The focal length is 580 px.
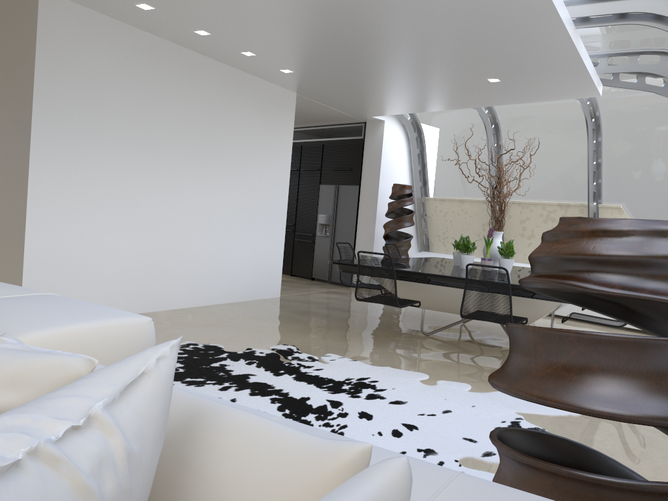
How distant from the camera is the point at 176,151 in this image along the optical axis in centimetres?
637

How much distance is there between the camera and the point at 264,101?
7.57 metres

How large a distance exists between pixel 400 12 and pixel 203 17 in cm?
182

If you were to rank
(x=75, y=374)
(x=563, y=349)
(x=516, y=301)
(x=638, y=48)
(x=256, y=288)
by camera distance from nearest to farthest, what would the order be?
(x=75, y=374) → (x=563, y=349) → (x=516, y=301) → (x=638, y=48) → (x=256, y=288)

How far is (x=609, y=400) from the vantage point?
1.34m

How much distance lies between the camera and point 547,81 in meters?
6.45

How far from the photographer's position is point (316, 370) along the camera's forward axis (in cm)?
442

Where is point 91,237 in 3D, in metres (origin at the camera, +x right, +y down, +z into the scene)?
(-2.33, -0.12, 5.56)

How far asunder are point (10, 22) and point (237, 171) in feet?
9.51

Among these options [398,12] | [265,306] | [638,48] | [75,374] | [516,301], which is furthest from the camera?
[265,306]

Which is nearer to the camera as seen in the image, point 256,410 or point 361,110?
point 256,410

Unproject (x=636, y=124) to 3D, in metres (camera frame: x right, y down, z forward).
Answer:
(4.07, -1.69, 7.78)

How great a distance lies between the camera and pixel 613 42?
6020mm

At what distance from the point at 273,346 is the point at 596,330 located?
481cm

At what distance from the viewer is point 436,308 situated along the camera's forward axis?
597 cm

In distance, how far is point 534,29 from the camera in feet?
15.9

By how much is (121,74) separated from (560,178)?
6.33 m

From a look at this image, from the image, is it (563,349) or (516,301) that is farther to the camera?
(516,301)

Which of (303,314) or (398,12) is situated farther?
(303,314)

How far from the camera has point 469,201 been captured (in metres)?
9.87

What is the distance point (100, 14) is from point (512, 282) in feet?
14.8

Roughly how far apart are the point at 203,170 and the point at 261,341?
244 centimetres

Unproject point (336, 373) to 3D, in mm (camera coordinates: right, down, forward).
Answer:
(22, 930, 4375)
